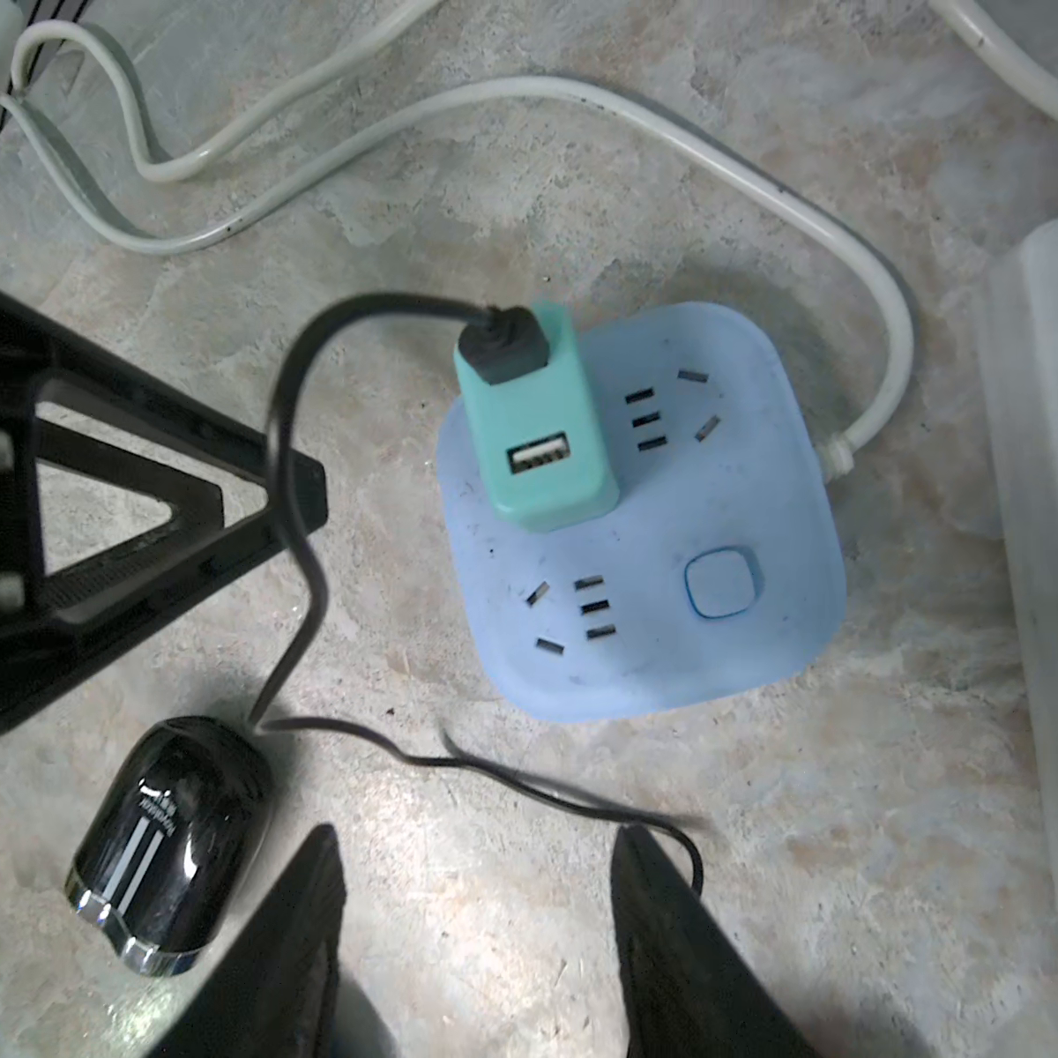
Question: If the robot grabbed the black shaver at (171, 835) when it meant to grab the teal charger at (540, 439), did it err to the left or right?
Answer: left

Question: If the teal charger at (540, 439) were turned to face toward the black shaver at (171, 835), which way would it face in the image, left or right?
Answer: left

